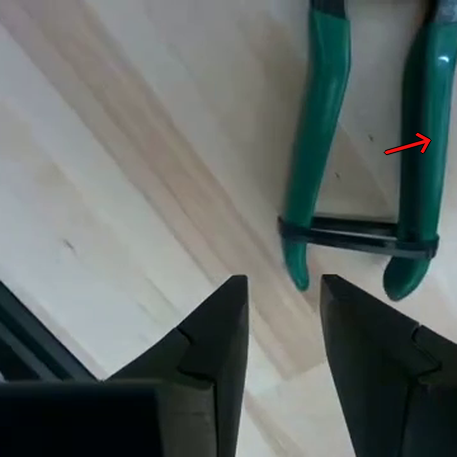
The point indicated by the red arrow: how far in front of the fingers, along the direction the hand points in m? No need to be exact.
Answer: 0.03 metres
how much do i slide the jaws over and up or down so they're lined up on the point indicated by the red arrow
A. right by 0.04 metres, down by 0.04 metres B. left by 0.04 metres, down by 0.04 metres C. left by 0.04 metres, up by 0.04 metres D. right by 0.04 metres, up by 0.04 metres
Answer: D.
